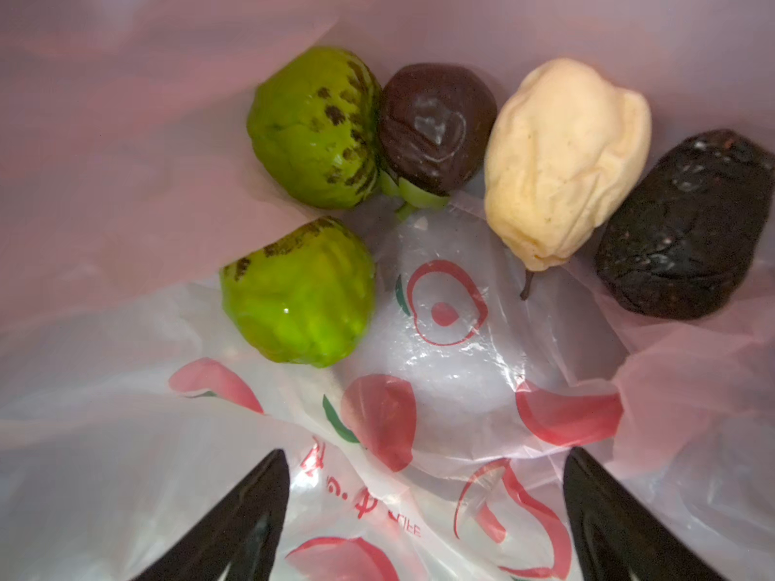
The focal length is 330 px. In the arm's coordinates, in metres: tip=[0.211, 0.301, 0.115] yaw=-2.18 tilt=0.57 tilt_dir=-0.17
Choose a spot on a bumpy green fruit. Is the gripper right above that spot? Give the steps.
Bumpy green fruit: pixel (300, 289)
Where the gripper would land: (463, 382)
Error right in the image ≈ -0.060 m
Error up in the image ≈ 0.049 m
Image right, in the arm's axes = (cos(yaw), sin(yaw)) = (cos(-2.18), sin(-2.18)) = (-0.572, -0.820)
Image up, in the arm's axes = (-sin(yaw), cos(yaw)) = (0.820, -0.572)
Move = error right * image right + error up * image up = -0.060 * (-0.572, -0.820) + 0.049 * (0.820, -0.572) = (0.074, 0.021) m
Goal = tip + move = (0.211, 0.301) + (0.074, 0.021) = (0.285, 0.322) m
Length of the move = sqrt(0.074^2 + 0.021^2) = 0.077 m
Lined up (within 0.02 m)? 0.077 >= 0.02, so no
